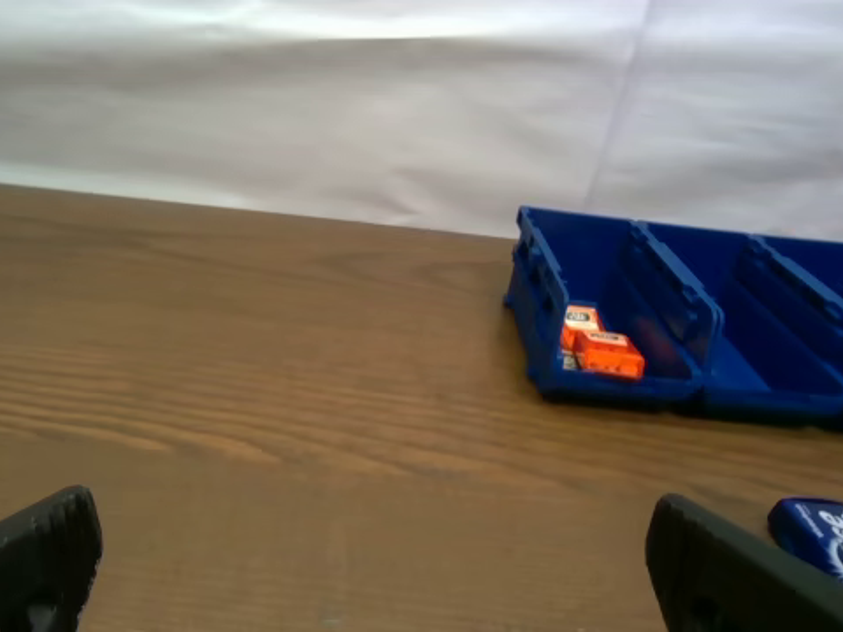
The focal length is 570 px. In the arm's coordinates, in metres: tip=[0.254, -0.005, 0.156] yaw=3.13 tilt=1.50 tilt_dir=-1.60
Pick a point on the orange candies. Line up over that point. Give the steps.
Orange candies: at (598, 343)
Spot straight below the gripper: below the image
Gap right in the image ~ 0.155 m
Gap up in the image ~ 0.259 m
Image right, in the arm's axes = (cos(yaw), sin(yaw)) = (cos(3.13), sin(3.13)) = (-1.000, 0.012)
Image up, in the arm's axes = (-sin(yaw), cos(yaw)) = (-0.012, -1.000)
Move = gap right * image right + gap up * image up = 0.155 * (-1.000, 0.012) + 0.259 * (-0.012, -1.000) = (-0.158, -0.257) m
Target = tip + move = (0.254, -0.005) + (-0.158, -0.257) = (0.096, -0.262) m
Distance to move = sqrt((-0.158)**2 + (-0.257)**2) = 0.302 m
Lined up already (within 0.02 m)? 0.302 >= 0.02, so no
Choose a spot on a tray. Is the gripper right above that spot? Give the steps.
Tray: at (708, 380)
Spot straight below the gripper: below the image
Gap right in the image ~ 0.219 m
Gap up in the image ~ 0.235 m
Image right, in the arm's axes = (cos(yaw), sin(yaw)) = (cos(3.13), sin(3.13)) = (-1.000, 0.012)
Image up, in the arm's axes = (-sin(yaw), cos(yaw)) = (-0.012, -1.000)
Move = gap right * image right + gap up * image up = 0.219 * (-1.000, 0.012) + 0.235 * (-0.012, -1.000) = (-0.222, -0.232) m
Target = tip + move = (0.254, -0.005) + (-0.222, -0.232) = (0.032, -0.237) m
Distance to move = sqrt((-0.222)**2 + (-0.232)**2) = 0.321 m
Lined up (within 0.02 m)? 0.321 >= 0.02, so no
